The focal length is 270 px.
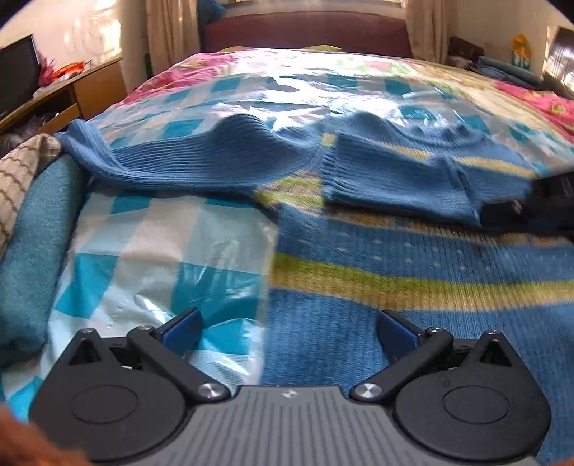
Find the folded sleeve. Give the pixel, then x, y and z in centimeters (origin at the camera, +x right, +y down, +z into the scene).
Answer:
(394, 179), at (9.0, -5.9, 21.1)

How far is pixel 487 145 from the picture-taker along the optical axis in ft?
0.842

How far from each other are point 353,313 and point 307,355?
0.120 feet

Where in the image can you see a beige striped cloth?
(18, 172)

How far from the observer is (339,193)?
0.612 ft

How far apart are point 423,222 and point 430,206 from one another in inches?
0.55

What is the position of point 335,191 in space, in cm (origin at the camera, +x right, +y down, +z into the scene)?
(3.3, -4.1, 18.7)

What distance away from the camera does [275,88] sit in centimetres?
40.2

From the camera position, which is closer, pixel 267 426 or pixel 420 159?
pixel 267 426

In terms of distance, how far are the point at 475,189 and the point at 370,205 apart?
0.128 m

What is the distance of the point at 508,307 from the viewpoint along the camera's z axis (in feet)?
0.428

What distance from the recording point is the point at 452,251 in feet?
0.545

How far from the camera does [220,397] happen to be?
59mm

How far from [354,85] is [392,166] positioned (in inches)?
12.02

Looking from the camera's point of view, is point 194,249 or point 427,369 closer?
point 427,369

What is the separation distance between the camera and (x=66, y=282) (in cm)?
16.5

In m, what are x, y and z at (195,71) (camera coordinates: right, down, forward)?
(-0.299, -0.564, 0.674)

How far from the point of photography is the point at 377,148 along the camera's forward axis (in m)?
0.226

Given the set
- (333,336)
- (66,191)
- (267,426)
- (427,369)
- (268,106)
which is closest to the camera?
(267,426)
